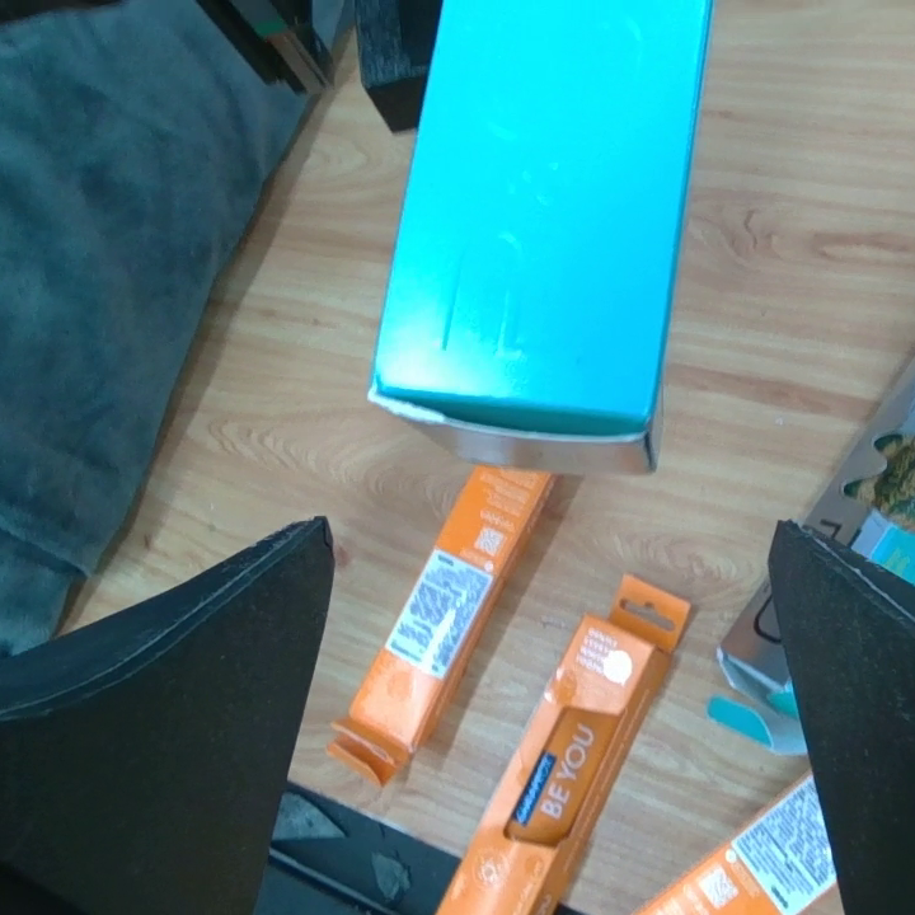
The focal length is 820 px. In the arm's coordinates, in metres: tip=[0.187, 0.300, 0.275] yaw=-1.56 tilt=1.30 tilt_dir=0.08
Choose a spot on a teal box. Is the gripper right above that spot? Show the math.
Teal box: at (536, 256)
Spot straight below the gripper: (548, 548)
Offset right in the picture ≈ 0.015 m
Offset up in the picture ≈ 0.019 m
Picture right, in the arm's axes = (cos(yaw), sin(yaw)) = (cos(-1.56), sin(-1.56)) = (0.011, -1.000)
Picture up, in the arm's axes = (-sin(yaw), cos(yaw)) = (1.000, 0.011)
Move = offset right * picture right + offset up * picture up = 0.015 * (0.011, -1.000) + 0.019 * (1.000, 0.011) = (0.019, -0.015) m
New position = tip + move = (0.187, 0.300) + (0.019, -0.015) = (0.206, 0.285) m
Distance to move = sqrt(0.019^2 + (-0.015)^2) = 0.024 m
Lined up (within 0.02 m)? 0.024 >= 0.02, so no
